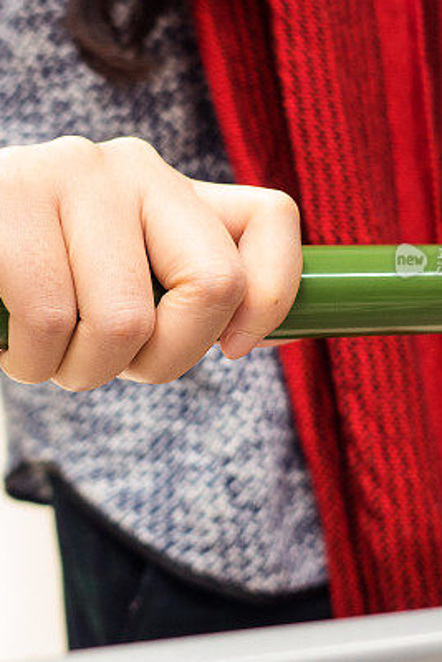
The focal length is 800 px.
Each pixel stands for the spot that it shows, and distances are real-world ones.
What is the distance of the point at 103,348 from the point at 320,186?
10.6 inches

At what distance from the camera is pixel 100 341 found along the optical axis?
269 millimetres

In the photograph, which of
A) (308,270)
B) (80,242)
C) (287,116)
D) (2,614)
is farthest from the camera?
(2,614)

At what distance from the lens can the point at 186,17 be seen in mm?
531

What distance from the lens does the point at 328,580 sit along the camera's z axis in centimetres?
58

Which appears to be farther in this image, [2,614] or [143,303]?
[2,614]

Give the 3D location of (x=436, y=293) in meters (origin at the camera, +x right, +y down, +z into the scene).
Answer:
(0.09, -0.02, 0.35)

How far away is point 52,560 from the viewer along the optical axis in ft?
6.95

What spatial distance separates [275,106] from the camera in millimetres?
519

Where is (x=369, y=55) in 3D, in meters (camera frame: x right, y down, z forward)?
(0.10, -0.19, 0.54)

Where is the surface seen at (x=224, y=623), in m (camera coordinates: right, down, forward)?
(0.00, 0.20, 0.56)

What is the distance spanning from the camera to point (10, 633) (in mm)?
1831

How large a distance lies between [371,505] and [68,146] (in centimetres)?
34

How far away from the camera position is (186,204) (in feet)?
0.93

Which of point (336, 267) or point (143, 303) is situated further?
point (336, 267)

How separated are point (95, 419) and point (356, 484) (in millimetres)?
180

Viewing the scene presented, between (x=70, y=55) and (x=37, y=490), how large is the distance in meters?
0.34

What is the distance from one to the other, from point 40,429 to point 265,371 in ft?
0.57

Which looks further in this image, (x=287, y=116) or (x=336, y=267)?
(x=287, y=116)

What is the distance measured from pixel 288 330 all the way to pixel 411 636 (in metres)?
0.15

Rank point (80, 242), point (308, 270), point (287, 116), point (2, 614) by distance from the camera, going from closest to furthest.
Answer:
1. point (80, 242)
2. point (308, 270)
3. point (287, 116)
4. point (2, 614)

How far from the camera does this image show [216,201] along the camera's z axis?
0.31m

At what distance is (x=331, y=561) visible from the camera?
0.55 meters
